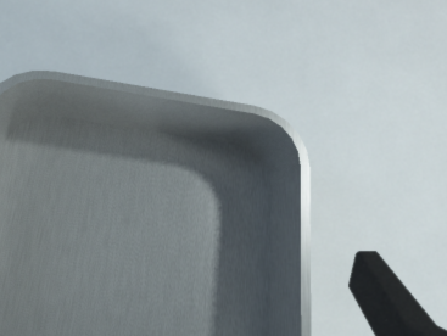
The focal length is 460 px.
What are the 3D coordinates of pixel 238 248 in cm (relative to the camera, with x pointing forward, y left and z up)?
(41.5, -1.2, -7.3)

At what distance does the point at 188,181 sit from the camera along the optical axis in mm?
424

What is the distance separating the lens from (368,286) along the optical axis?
112 mm

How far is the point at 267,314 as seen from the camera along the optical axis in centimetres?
40.2

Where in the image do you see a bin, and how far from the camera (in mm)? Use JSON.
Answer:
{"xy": [123, 285], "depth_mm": 377}

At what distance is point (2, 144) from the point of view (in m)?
0.385

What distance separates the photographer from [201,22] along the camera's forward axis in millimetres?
495

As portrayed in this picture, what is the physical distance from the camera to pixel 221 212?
0.423 meters

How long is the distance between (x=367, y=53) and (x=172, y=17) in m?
0.224

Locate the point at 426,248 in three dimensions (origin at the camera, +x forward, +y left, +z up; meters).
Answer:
(0.471, -0.197, -0.078)

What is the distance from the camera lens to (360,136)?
0.496m

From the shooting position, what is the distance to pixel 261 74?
0.491m
